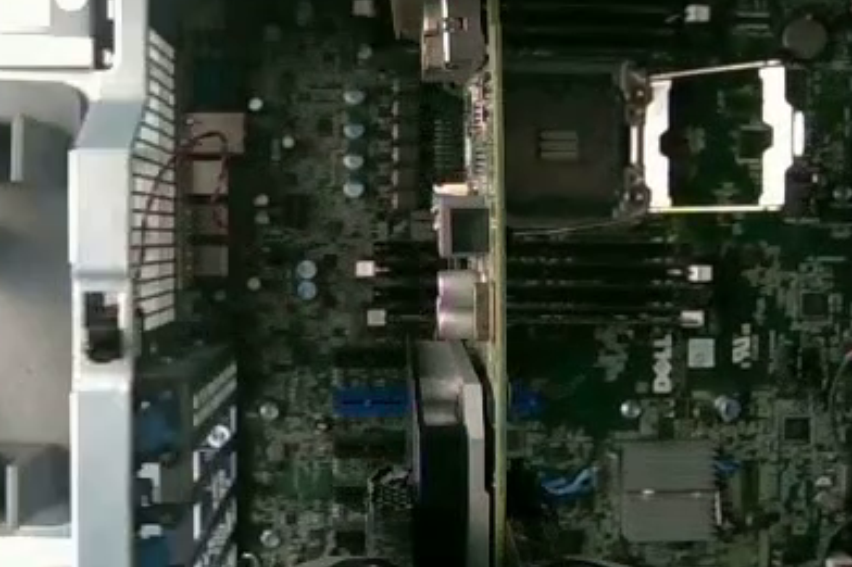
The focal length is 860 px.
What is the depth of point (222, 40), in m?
0.382
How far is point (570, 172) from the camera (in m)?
0.388
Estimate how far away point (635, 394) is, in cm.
39.3
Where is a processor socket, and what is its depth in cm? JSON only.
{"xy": [568, 144], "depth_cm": 38.8}
